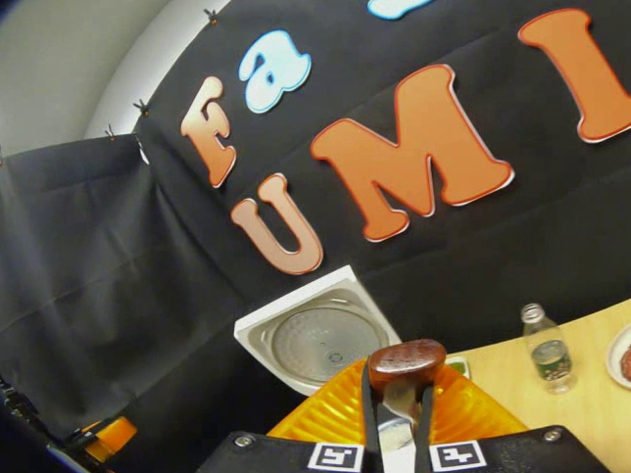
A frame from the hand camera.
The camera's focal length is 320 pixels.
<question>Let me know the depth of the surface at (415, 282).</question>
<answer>74.3 centimetres</answer>
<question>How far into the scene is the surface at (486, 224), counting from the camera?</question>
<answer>59.5 centimetres</answer>
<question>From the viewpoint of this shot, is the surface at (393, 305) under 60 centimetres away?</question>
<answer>no</answer>
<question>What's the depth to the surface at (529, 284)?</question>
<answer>58.5 centimetres</answer>
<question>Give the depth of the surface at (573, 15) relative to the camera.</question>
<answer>30.2 centimetres</answer>
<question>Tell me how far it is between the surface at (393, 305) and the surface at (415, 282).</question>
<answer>11.0 centimetres</answer>
